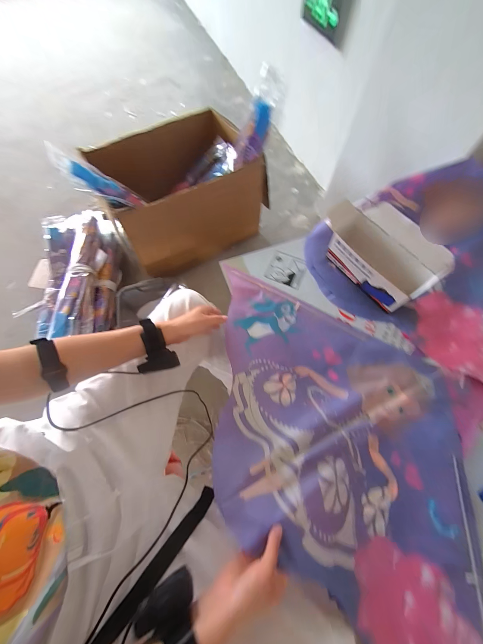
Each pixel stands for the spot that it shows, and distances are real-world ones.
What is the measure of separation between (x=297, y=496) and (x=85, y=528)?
12.34 inches

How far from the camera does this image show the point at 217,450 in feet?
1.465

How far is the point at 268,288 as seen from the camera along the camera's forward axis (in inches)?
23.66

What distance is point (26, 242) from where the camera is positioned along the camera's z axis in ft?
4.232

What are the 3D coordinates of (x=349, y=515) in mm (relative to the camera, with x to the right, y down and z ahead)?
(186, 332, 407)

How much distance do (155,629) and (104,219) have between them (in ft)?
4.179

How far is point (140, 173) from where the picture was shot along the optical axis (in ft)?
3.602

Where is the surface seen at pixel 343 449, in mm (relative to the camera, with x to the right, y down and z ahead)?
(191, 239, 445)

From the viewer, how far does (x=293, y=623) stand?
0.344 metres

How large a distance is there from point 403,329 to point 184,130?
1.133 m

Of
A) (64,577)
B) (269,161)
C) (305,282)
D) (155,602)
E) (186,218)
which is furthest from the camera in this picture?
(269,161)

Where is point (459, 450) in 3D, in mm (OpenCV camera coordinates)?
(410, 242, 446)

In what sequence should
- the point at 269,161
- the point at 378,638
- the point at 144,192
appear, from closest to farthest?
the point at 378,638 < the point at 144,192 < the point at 269,161

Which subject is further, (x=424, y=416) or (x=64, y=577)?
(x=424, y=416)

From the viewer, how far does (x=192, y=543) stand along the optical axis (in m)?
0.387

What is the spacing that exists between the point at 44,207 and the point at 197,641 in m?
1.881

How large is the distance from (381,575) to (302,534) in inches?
6.16

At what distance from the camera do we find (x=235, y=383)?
51.1cm

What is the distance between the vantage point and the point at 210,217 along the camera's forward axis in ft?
3.118

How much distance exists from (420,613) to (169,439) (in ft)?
1.582

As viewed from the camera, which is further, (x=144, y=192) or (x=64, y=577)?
(x=144, y=192)

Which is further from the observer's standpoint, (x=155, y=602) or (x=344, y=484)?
(x=344, y=484)

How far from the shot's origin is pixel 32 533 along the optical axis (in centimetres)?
21.7
